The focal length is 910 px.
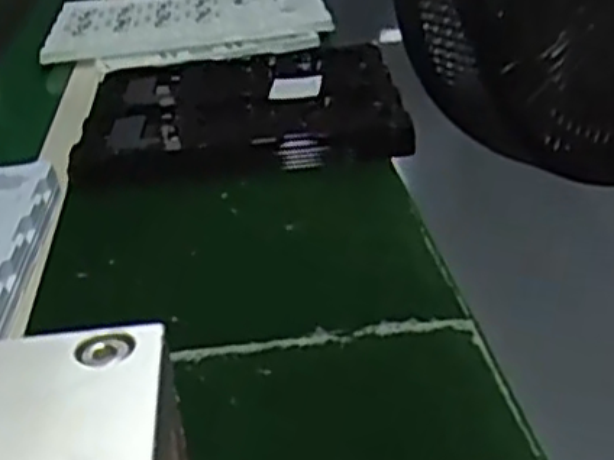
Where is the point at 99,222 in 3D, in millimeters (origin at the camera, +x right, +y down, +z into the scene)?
(-167, -7, 725)

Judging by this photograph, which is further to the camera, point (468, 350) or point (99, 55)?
point (99, 55)

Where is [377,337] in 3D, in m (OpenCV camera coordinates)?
(0.044, 0.068, 0.575)

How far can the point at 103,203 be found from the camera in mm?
752

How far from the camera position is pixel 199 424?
1.702ft

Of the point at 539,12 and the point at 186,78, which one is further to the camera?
the point at 186,78

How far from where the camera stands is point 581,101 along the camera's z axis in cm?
55.0

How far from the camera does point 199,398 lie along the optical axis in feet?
1.739

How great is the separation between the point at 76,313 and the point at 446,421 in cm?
28.7

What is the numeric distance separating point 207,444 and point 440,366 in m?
0.146

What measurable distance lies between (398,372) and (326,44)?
0.667m

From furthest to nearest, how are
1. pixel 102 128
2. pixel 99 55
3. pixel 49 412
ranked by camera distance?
pixel 99 55
pixel 102 128
pixel 49 412

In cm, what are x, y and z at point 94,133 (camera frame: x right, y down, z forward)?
(-20.3, -9.3, 86.5)

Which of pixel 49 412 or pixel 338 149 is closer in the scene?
pixel 49 412

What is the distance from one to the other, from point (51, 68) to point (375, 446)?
791 mm

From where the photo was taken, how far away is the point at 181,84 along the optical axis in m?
0.988

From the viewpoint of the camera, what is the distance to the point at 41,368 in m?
0.147

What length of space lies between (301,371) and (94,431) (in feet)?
1.385

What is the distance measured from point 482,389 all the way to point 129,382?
0.406 metres

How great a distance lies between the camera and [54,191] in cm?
75.9

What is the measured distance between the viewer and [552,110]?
0.567 m

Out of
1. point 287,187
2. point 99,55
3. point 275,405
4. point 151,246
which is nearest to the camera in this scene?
point 275,405

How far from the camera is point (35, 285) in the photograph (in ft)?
2.173
